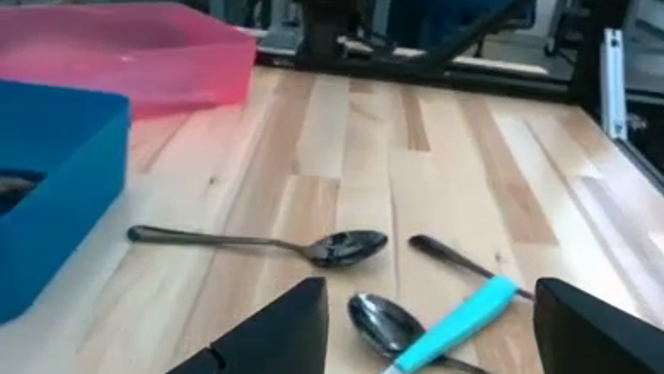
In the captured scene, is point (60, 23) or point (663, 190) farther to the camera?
point (60, 23)

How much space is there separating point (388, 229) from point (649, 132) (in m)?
0.532

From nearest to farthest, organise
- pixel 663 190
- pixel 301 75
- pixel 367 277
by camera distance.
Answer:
1. pixel 367 277
2. pixel 663 190
3. pixel 301 75

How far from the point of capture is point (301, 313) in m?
0.087

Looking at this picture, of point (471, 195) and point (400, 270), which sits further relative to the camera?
point (471, 195)

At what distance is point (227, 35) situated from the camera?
621mm

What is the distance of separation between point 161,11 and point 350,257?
0.472 metres

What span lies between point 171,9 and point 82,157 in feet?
1.342

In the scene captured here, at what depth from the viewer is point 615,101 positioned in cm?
66.1

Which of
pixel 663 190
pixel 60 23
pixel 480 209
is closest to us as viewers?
pixel 480 209

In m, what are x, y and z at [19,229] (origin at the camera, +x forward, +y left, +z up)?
(0.276, 0.148, -0.021)

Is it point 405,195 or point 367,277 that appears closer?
point 367,277

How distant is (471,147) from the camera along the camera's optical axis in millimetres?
563

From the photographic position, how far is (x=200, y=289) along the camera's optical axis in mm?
333

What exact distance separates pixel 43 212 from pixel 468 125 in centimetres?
45.5

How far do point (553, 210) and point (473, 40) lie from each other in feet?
1.099

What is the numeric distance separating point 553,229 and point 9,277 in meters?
0.369

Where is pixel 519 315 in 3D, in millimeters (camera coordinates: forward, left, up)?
(333, -117, -80)

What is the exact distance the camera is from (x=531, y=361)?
0.299 m

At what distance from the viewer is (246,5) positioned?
8.811ft

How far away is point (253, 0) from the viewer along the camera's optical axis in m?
2.669

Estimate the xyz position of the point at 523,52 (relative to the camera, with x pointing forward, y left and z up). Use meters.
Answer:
(3.773, -1.335, 0.938)

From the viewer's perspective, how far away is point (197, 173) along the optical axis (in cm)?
46.1
